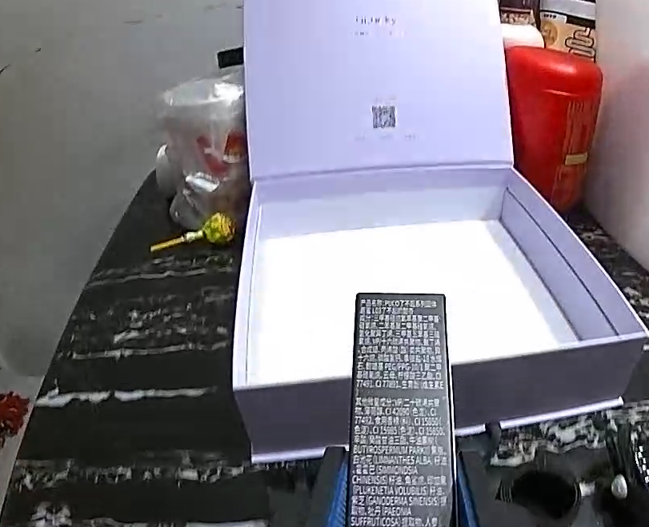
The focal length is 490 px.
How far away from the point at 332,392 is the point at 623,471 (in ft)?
0.50

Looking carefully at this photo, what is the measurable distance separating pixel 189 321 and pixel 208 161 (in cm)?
14.2

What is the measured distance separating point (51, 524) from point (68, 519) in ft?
0.04

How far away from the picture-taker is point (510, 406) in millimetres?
241

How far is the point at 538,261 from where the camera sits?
1.177 ft

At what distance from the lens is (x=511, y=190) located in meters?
0.40

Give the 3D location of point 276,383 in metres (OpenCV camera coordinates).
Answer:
(-0.022, 0.053, 0.217)

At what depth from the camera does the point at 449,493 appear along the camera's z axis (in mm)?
100

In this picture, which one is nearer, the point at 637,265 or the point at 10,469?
the point at 637,265

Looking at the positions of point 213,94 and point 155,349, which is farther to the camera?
point 213,94

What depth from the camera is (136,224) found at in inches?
19.18

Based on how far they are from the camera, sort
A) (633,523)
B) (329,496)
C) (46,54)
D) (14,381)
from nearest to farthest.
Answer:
1. (329,496)
2. (633,523)
3. (46,54)
4. (14,381)

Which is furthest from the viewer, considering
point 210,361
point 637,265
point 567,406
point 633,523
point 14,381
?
point 14,381

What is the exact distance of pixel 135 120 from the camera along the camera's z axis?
59.3 centimetres

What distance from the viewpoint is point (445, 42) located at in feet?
1.27

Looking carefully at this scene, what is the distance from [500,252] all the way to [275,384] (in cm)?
24.7

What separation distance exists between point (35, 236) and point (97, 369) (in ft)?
1.56

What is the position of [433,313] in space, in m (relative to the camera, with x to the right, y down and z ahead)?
(0.029, 0.013, 0.130)

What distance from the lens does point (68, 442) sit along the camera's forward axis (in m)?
0.27

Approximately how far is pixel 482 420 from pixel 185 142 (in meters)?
0.32

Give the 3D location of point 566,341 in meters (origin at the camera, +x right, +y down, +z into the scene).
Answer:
(0.161, 0.049, 0.297)

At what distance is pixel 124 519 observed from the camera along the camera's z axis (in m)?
0.22

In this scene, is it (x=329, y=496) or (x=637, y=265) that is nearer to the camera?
(x=329, y=496)
